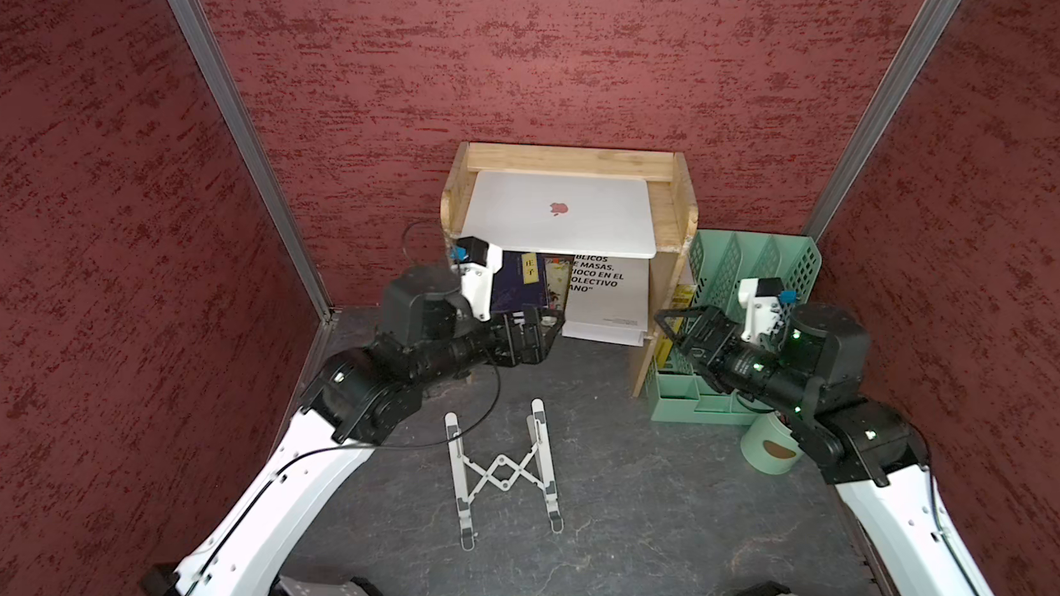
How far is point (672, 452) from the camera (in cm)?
97.6
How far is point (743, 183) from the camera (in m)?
0.99
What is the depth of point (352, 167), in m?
0.96
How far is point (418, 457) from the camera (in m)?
0.96
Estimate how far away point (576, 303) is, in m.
0.90
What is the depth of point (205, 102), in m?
0.81
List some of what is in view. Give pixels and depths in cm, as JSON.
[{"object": "silver folding laptop stand", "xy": [503, 472], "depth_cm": 88.0}]
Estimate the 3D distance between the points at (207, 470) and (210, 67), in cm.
70.2
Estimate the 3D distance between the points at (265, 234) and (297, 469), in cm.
79.3
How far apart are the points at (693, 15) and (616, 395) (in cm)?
72.3
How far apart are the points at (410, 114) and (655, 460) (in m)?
0.84
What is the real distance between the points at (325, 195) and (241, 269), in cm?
24.0
